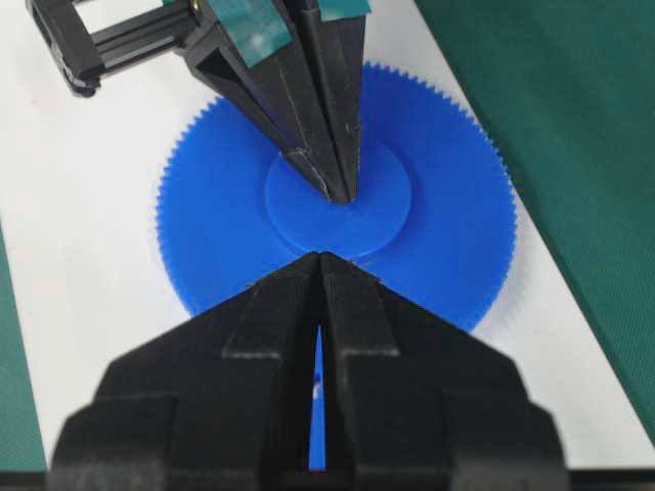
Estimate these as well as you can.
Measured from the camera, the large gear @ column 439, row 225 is 29cm away.
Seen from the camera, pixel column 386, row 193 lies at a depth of 29cm.
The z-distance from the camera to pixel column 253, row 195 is 29cm.
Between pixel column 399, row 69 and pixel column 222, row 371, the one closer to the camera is pixel column 222, row 371.
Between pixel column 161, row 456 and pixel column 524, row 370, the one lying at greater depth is pixel column 524, row 370.
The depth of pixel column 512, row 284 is 29cm.
